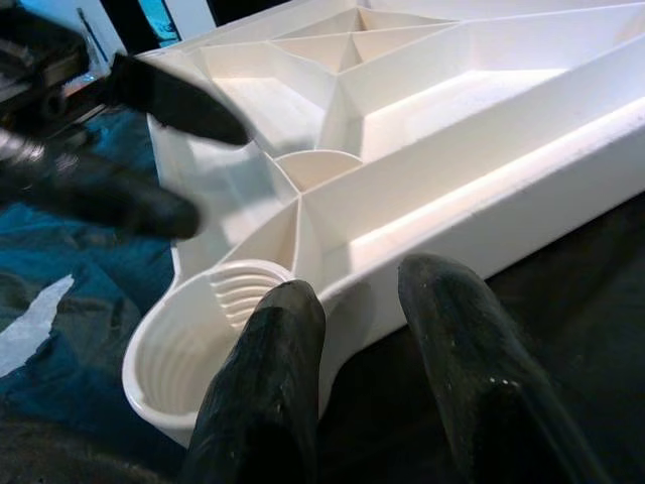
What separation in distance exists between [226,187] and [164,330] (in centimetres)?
12.0

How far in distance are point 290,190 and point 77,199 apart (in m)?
0.08

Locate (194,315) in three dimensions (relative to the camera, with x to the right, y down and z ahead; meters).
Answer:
(-0.038, 0.023, 0.121)

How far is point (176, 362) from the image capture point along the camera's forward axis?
4.44 inches

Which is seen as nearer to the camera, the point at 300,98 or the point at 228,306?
the point at 228,306

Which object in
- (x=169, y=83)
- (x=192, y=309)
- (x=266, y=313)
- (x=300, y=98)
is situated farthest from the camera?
(x=300, y=98)

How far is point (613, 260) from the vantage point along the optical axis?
13.6 centimetres

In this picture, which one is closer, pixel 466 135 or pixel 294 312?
pixel 294 312

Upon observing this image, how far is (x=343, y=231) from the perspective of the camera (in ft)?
0.52

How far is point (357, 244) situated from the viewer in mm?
159

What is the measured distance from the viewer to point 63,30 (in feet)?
0.48

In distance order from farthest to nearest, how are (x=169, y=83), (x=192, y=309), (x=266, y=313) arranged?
(x=169, y=83)
(x=192, y=309)
(x=266, y=313)

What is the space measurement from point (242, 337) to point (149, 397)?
0.04m

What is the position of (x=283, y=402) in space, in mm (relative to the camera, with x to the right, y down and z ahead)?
(-6, 24, 61)

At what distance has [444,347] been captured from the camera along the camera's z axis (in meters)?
0.07

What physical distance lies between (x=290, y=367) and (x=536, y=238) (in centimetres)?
11.0

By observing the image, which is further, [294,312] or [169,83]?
[169,83]

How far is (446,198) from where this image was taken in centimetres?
16.3

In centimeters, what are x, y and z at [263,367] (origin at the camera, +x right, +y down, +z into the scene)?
(-0.9, 2.0, 6.4)

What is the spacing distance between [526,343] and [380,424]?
0.06 meters

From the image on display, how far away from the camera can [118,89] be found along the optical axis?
0.18m

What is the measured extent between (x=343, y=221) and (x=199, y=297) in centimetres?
6.2

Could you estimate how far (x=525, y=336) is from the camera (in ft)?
0.22
